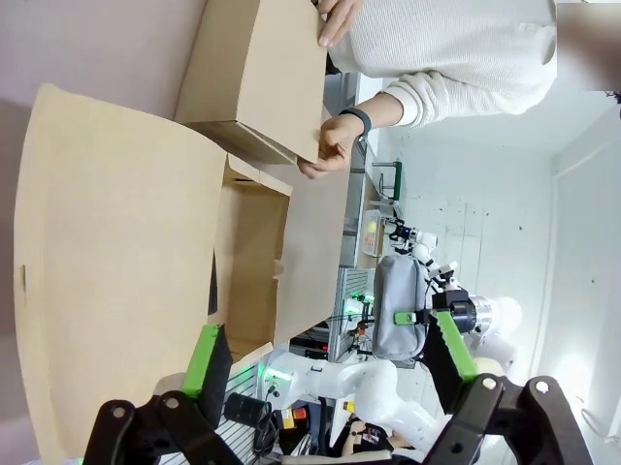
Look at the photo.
Which is the more faraway one, the spot at (95, 376) or the spot at (376, 198)? spot at (376, 198)
Work out how far the spot at (305, 48) is from the camera's viewpoint. Use m. Digits only. 0.47
How far away from the viewer does the spot at (538, 357) sit? Use m. Digits only. 2.78
Give the depth of the spot at (560, 312) relative to the camera. Use m. Digits only. 2.53
The spot at (534, 170) is how far from the camera? Use m. Digits only. 3.04
